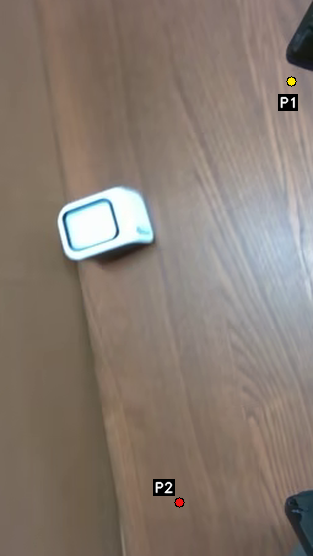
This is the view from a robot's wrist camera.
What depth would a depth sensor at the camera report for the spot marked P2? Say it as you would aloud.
Sixty centimetres
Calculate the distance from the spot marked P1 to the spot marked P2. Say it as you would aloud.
Sixty-four centimetres
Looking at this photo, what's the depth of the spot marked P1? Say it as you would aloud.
Fifty-five centimetres
